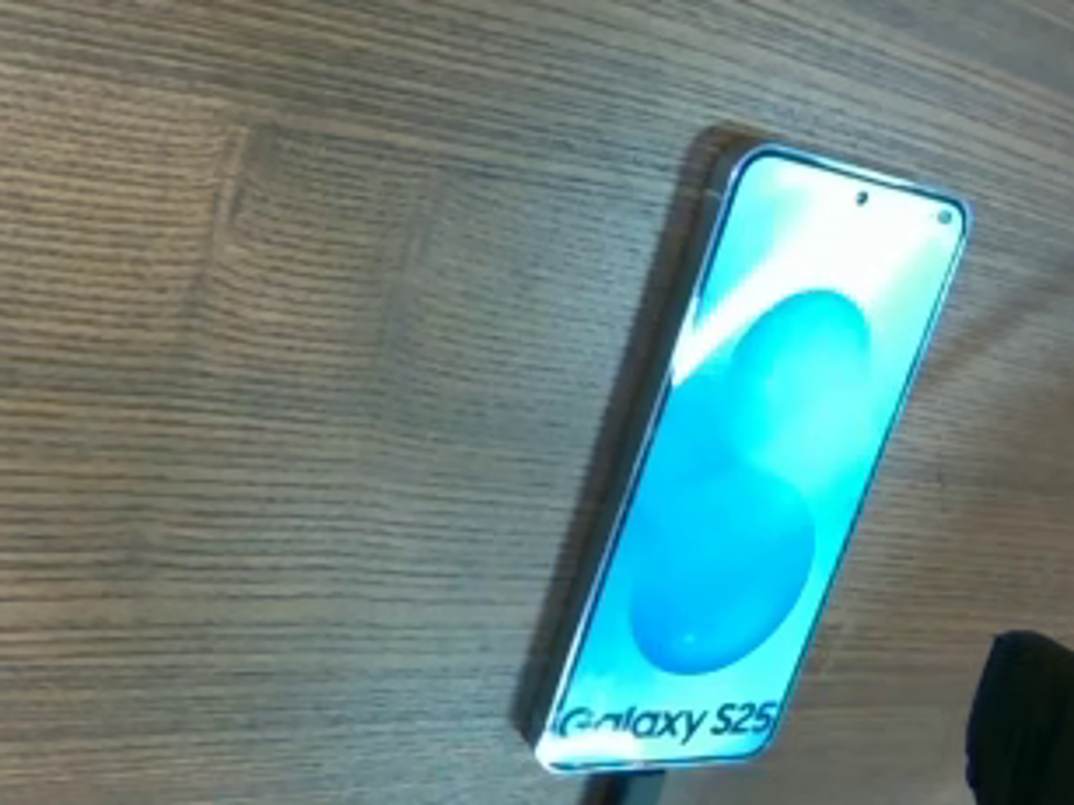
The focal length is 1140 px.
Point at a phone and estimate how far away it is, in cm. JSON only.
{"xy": [830, 246], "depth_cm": 23.4}
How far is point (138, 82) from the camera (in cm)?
17.5
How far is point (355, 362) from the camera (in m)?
0.21
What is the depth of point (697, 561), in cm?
24.8
